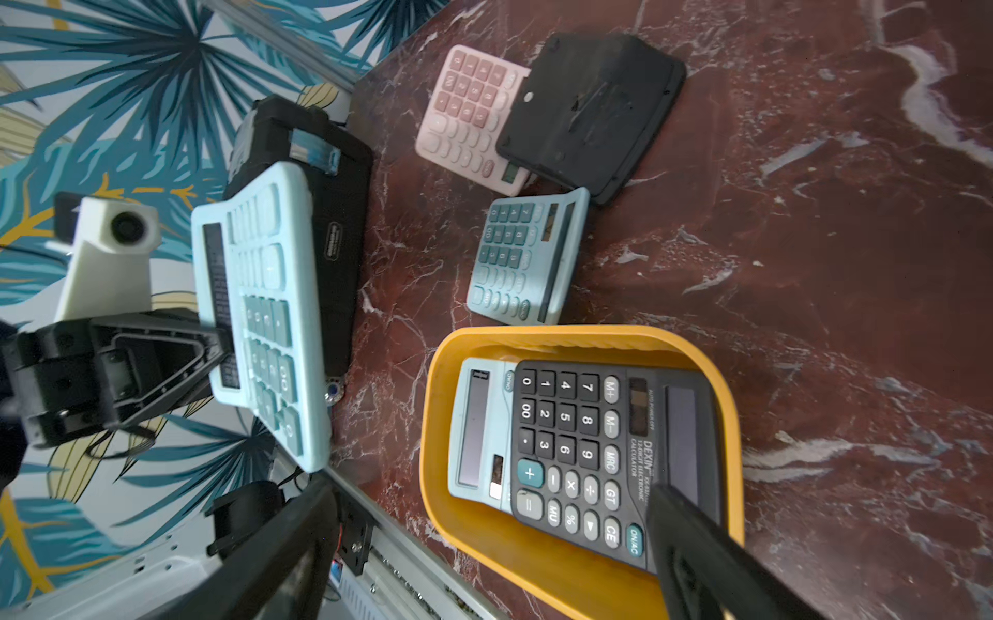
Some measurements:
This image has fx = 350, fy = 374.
Seen from the camera, would moving leftward make the gripper's sideways miss of the black calculator near (581, 451) worse?
A. no
B. yes
Answer: B.
With y measured downward from the top of the image, whose center has the lower y number, the light blue calculator near (478, 423) or the teal calculator near (524, 258)?
A. the light blue calculator
B. the teal calculator
Answer: B.
